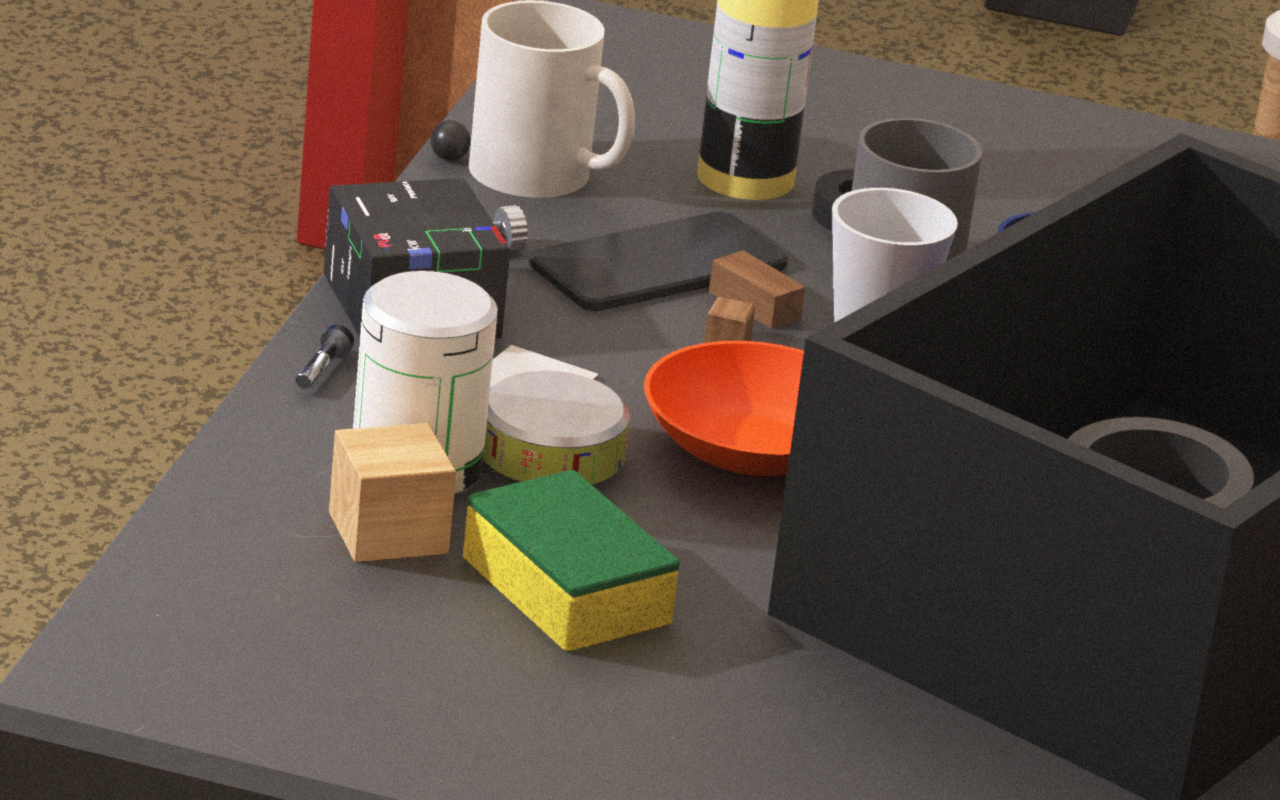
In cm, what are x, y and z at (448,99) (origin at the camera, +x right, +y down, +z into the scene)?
(-18.2, -28.6, 394.5)

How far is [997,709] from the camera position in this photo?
2.165 m

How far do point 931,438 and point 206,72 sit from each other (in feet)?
7.330

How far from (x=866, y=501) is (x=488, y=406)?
0.886 ft

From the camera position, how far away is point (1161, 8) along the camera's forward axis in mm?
4662

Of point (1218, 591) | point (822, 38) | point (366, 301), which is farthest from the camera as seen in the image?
point (822, 38)

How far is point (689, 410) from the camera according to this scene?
2.416m

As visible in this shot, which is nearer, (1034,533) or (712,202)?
(1034,533)

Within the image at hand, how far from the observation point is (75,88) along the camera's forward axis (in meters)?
4.191

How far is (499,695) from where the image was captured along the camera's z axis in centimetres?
214.7

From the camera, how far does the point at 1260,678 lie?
2137 mm

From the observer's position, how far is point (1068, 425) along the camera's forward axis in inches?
95.65

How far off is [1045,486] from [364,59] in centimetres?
182.9

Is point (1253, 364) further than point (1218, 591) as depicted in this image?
Yes

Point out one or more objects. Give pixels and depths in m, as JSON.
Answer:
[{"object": "cube", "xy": [392, 492], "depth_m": 2.232}, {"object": "box", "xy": [411, 239], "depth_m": 2.455}]

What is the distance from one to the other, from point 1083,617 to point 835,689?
0.150m

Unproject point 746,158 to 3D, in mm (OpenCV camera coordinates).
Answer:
(69, -156, 2675)

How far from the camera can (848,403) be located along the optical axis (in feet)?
7.082
